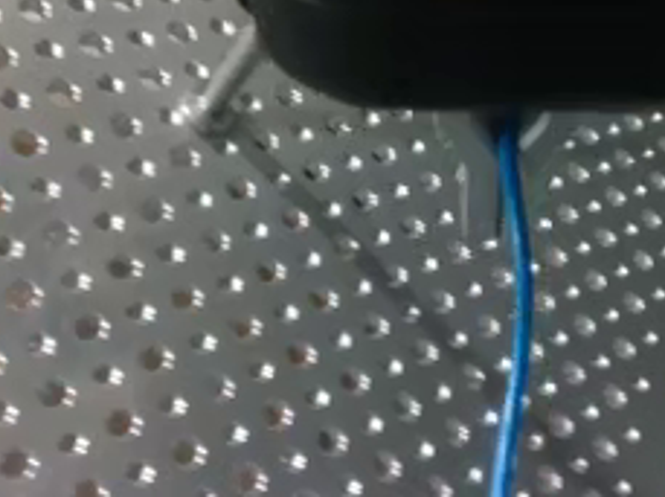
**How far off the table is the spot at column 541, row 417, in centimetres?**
0.0 centimeters

